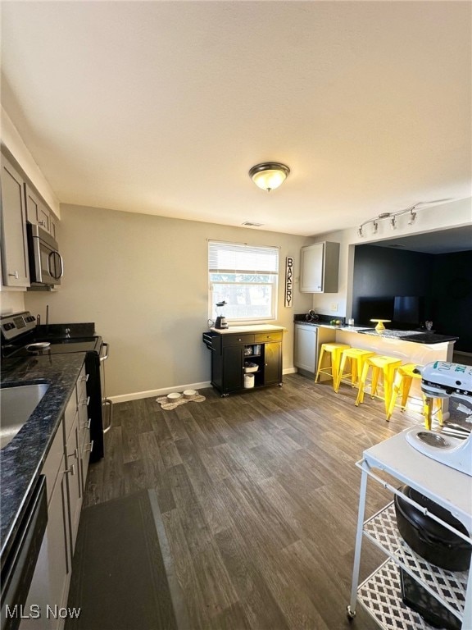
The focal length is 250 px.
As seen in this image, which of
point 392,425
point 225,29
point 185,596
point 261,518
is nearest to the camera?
point 225,29

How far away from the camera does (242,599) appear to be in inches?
47.1

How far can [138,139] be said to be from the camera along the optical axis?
1642 mm

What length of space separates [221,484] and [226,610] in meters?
0.76

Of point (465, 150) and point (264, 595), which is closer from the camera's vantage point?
point (264, 595)

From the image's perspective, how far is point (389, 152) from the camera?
1.77m

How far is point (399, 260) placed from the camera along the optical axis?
5.27m

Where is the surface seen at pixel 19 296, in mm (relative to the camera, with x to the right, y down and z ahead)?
(-2177, -185, 2477)

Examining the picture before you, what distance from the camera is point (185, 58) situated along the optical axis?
1083 millimetres

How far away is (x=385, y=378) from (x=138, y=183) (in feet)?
11.4

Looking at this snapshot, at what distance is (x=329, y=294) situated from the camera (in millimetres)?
4312

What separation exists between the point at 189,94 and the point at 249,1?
1.68ft

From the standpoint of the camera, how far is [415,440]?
1.10 m

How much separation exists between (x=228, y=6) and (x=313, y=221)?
286 centimetres

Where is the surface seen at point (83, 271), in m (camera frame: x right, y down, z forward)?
(-1.83, -0.53, 2.96)

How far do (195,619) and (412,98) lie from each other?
275cm

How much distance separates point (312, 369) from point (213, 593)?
3.25 meters

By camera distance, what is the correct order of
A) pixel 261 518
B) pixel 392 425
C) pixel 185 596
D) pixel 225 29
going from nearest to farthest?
1. pixel 225 29
2. pixel 185 596
3. pixel 261 518
4. pixel 392 425

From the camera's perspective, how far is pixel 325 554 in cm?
141

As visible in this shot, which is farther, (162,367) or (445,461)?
(162,367)

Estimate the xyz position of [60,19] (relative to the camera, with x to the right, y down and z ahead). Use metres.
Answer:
(-0.66, -1.11, 0.92)

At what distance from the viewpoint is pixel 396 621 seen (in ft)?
3.62

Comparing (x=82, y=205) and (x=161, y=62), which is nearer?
(x=161, y=62)
